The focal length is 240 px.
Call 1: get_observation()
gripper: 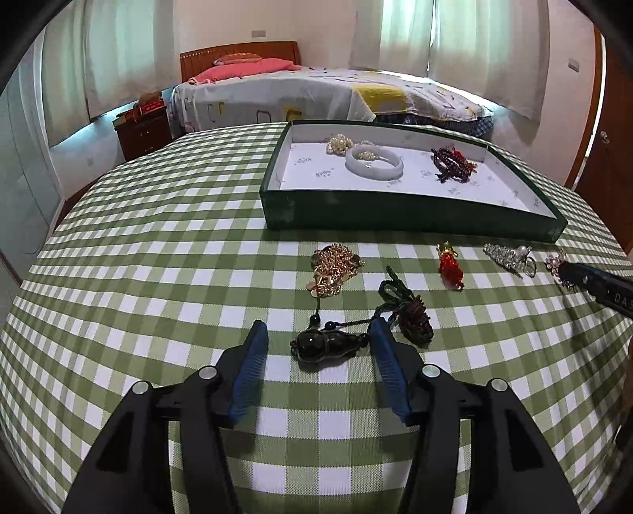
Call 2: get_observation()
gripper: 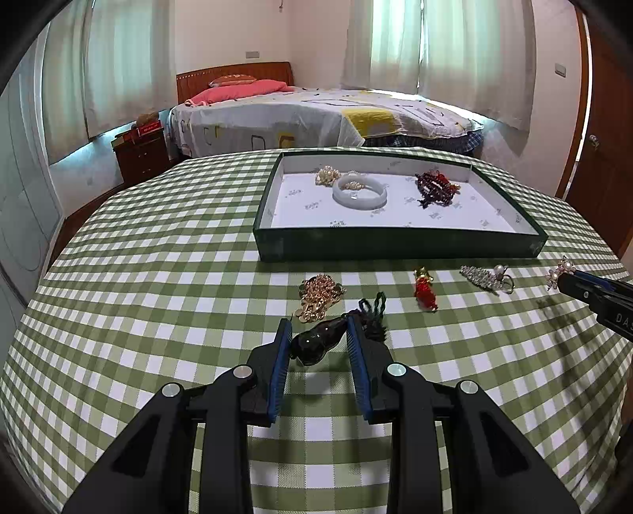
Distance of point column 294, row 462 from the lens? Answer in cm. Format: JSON {"value_cm": 9.6}
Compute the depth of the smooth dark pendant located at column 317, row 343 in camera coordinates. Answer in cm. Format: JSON {"value_cm": 11.1}
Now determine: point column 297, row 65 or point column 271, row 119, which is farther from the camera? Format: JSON {"value": "point column 297, row 65"}
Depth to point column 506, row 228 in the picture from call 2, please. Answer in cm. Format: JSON {"value_cm": 26.0}
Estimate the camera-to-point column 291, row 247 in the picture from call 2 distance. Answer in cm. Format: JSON {"value_cm": 19.7}
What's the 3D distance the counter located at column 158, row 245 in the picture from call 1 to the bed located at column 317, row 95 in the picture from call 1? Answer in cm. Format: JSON {"value_cm": 59.8}
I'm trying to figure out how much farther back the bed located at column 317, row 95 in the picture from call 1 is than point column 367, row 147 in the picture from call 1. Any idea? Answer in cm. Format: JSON {"value_cm": 27.2}
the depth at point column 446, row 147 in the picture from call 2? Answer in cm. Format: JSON {"value_cm": 98.7}
